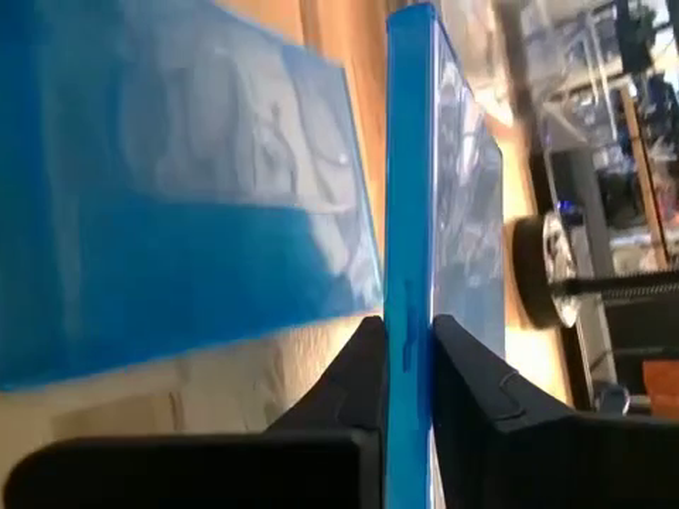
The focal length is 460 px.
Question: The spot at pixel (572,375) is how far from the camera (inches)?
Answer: The spot at pixel (572,375) has a depth from the camera of 21.4 in.

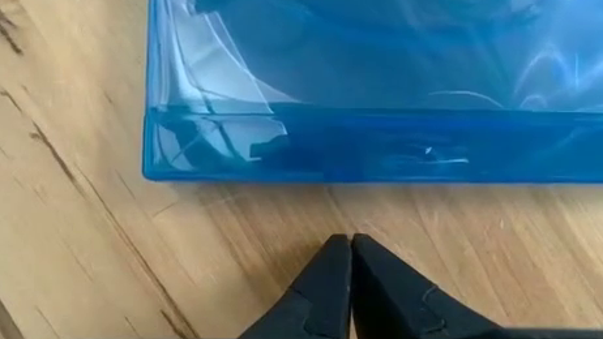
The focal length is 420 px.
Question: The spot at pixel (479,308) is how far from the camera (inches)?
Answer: The spot at pixel (479,308) has a depth from the camera of 4.4 in.

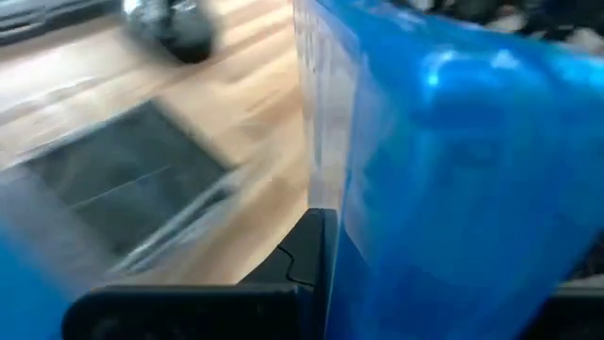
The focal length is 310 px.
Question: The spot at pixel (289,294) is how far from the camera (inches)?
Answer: The spot at pixel (289,294) has a depth from the camera of 1.5 in.

